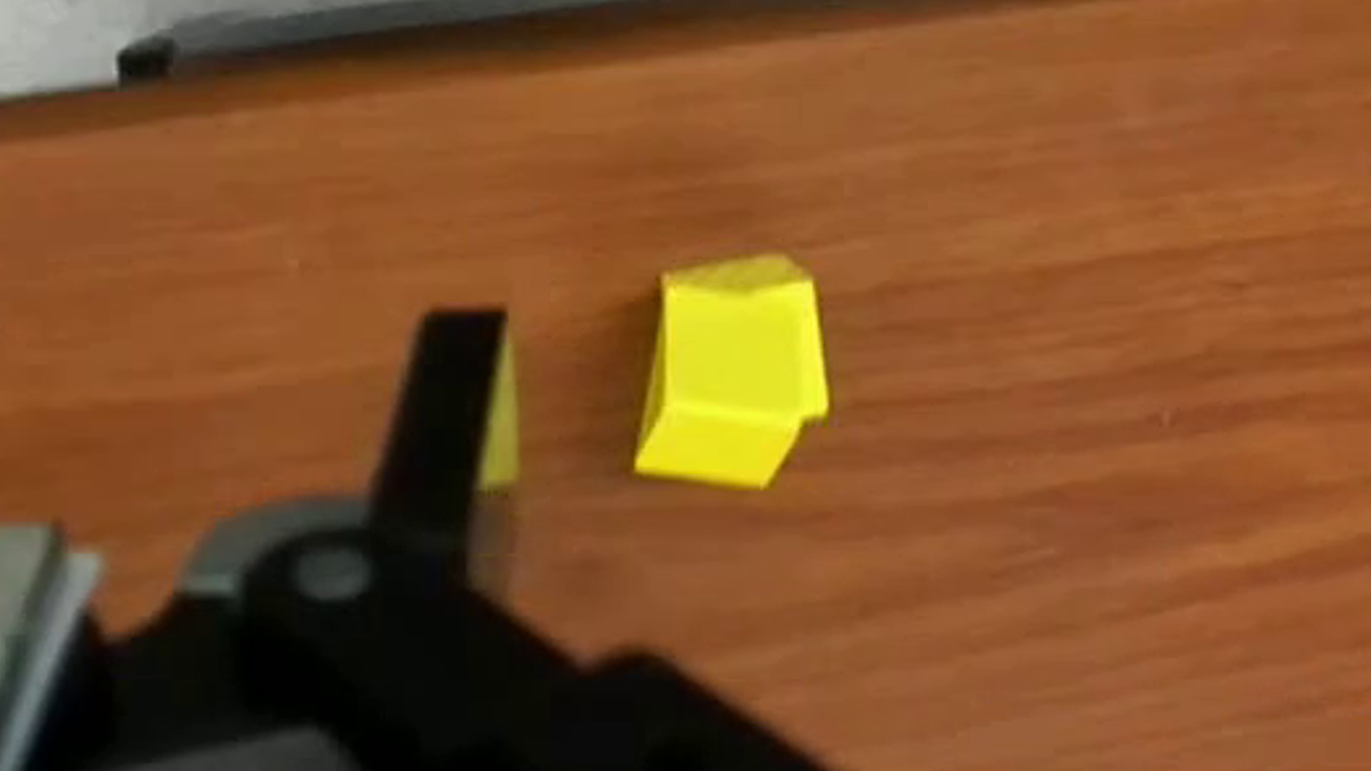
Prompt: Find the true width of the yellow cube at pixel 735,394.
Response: 39 mm

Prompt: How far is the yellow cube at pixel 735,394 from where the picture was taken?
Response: 401 mm

